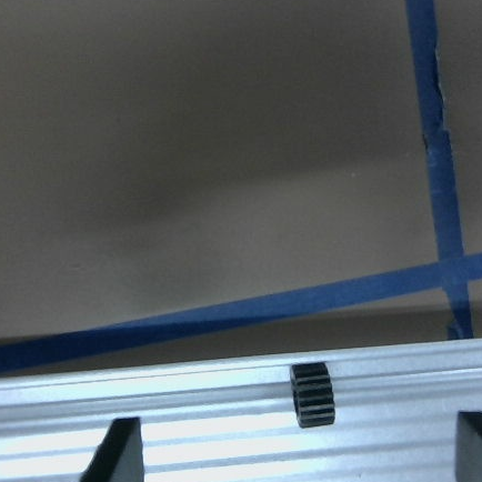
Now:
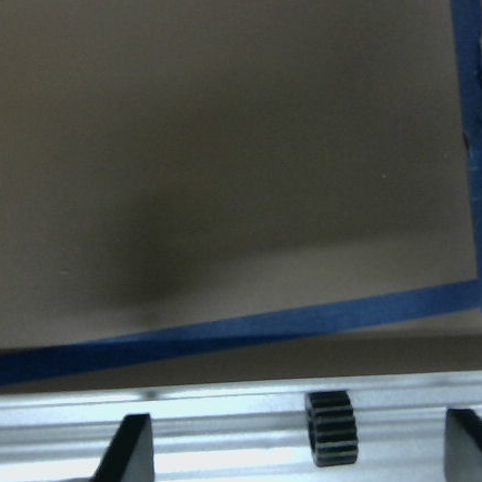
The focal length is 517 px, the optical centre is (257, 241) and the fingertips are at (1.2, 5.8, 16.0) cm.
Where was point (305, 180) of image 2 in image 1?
[284, 179]
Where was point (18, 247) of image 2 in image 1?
[31, 247]
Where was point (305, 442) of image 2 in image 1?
[291, 408]
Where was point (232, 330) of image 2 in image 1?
[225, 313]
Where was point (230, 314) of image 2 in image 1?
[222, 299]
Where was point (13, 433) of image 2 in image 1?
[36, 409]
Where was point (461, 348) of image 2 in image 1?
[425, 322]
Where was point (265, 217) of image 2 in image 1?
[249, 213]
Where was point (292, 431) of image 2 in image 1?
[279, 399]
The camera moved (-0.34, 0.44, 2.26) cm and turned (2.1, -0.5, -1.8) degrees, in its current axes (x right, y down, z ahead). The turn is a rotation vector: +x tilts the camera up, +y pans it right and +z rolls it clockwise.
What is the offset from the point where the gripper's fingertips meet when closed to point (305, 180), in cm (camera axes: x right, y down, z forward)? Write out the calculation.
Match in image 1: (284, 179)
Lens distortion: small
Corrected for the turn = (284, 179) rotated by (-2.1, 0.5, 1.8) degrees = (290, 199)
Disparity in y = 199 - 180 = 19 px
Pixels from centre = 199 - 241 = -42 px
Depth = (focal length * move down - pixels from centre * move ahead) / disparity = (517 * 0.44 - (-42) * 2.26) / 19 = (227.48 - (-94.92)) / 19 = 322.4 / 19 = 17.0 cm
Right of the camera = (x - centre x) * depth / focal length = (305 - 257) * 17.0 / 517 = 1.6 cm
Down from the camera = (y - centre y) * depth / focal length = (180 - 241) * 17.0 / 517 = -2.0 cm
Offset = (right, down, depth) - fingertips = (1.6, -2.0, 17.0) - (1.2, 5.8, 16.0) = (0.4, -7.8, 1.0) cm
Would closing now pinch that exact spot? no
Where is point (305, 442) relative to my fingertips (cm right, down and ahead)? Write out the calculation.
Match in image 1: (291, 408)
Lens distortion: small
Corrected for the turn = (291, 408) rotated by (-2.1, 0.5, 1.8) degrees = (290, 430)
Disparity in x = 290 - 305 = -15 px
Pixels from centre = 290 - 257 = 33 px
Depth = (focal length * move right - pixels from centre * move ahead) / disparity = (517 * (-0.34) - 33 * 2.26) / (-15) = (-175.78 - 74.58) / (-15) = -250.36 / (-15) = 16.7 cm
Right of the camera = (x - centre x) * depth / focal length = (305 - 257) * 16.7 / 517 = 1.6 cm
Down from the camera = (y - centre y) * depth / focal length = (442 - 241) * 16.7 / 517 = 6.5 cm
Offset = (right, down, depth) - fingertips = (1.6, 6.5, 16.7) - (1.2, 5.8, 16.0) = (0.4, 0.7, 0.7) cm
Would closing now pinch that exact spot? maybe
